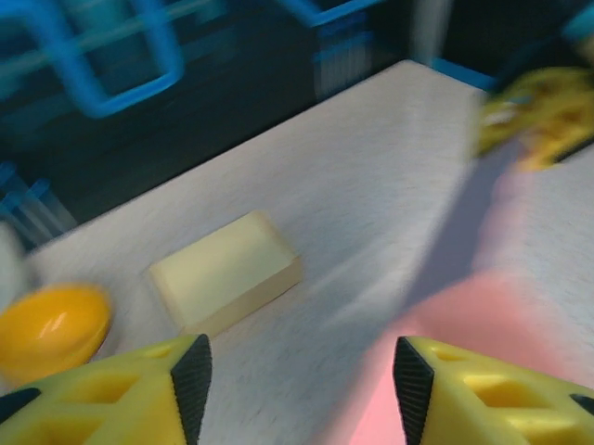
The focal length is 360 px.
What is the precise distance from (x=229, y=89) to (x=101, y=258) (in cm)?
32.1

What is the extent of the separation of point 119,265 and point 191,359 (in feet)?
1.527

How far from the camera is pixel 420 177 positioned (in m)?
0.547

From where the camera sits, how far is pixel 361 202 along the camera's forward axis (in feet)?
1.725

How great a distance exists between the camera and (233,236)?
0.452 meters

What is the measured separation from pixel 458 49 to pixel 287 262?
636 mm

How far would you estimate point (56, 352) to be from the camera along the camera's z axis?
0.368 meters

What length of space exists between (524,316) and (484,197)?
67 millimetres

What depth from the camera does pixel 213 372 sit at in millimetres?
386

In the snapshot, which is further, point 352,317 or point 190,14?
point 190,14

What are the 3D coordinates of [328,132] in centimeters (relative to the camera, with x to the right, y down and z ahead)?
(5.5, -16.0, 64.3)

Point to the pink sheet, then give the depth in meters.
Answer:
(464,324), 0.096 meters

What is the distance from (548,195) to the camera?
500 millimetres

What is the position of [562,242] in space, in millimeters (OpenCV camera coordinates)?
(333, 26, 447)

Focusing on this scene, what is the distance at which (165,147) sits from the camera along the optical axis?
565 millimetres

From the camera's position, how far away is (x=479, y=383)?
68mm

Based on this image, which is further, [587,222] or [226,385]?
[587,222]
